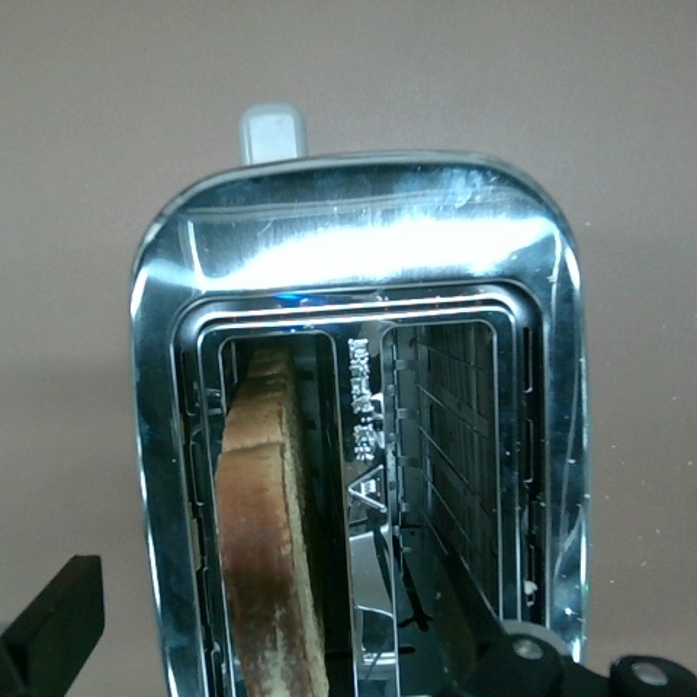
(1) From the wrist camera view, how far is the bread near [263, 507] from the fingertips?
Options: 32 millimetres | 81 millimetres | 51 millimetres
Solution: 32 millimetres
